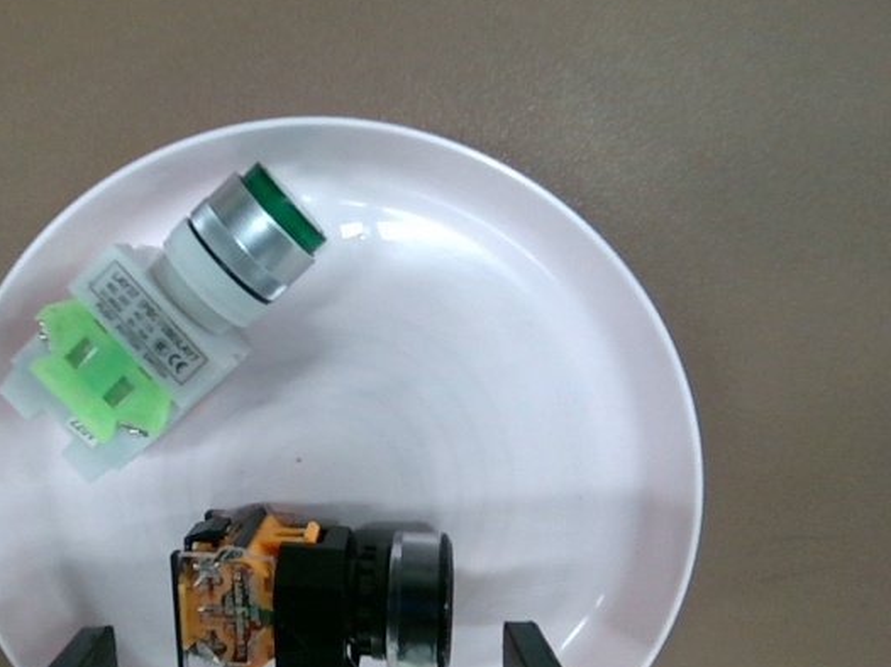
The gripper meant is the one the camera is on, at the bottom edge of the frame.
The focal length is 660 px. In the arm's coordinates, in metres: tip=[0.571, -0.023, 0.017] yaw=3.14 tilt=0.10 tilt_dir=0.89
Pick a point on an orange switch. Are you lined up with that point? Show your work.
Orange switch: at (312, 598)
Spot straight below the gripper: (309, 635)
Gap right in the picture ~ 0.002 m
Gap up in the picture ~ 0.014 m
Picture right, in the arm's axes = (cos(yaw), sin(yaw)) = (cos(3.14), sin(3.14)) = (-1.000, 0.002)
Picture up, in the arm's axes = (-sin(yaw), cos(yaw)) = (-0.002, -1.000)
Move = gap right * picture right + gap up * picture up = 0.002 * (-1.000, 0.002) + 0.014 * (-0.002, -1.000) = (-0.002, -0.014) m
Goal = tip + move = (0.571, -0.023) + (-0.002, -0.014) = (0.569, -0.037) m
Length of the move = sqrt((-0.002)**2 + (-0.014)**2) = 0.014 m
Lined up (within 0.02 m)? 0.014 < 0.02, so yes
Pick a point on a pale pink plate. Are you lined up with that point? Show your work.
Pale pink plate: at (485, 412)
Spot straight below the gripper: (309, 635)
Gap right in the picture ~ 0.045 m
Gap up in the picture ~ 0.052 m
Picture right, in the arm's axes = (cos(yaw), sin(yaw)) = (cos(3.14), sin(3.14)) = (-1.000, 0.002)
Picture up, in the arm's axes = (-sin(yaw), cos(yaw)) = (-0.002, -1.000)
Move = gap right * picture right + gap up * picture up = 0.045 * (-1.000, 0.002) + 0.052 * (-0.002, -1.000) = (-0.045, -0.052) m
Goal = tip + move = (0.571, -0.023) + (-0.045, -0.052) = (0.526, -0.075) m
Length of the move = sqrt((-0.045)**2 + (-0.052)**2) = 0.069 m
Lined up (within 0.02 m)? 0.069 >= 0.02, so no
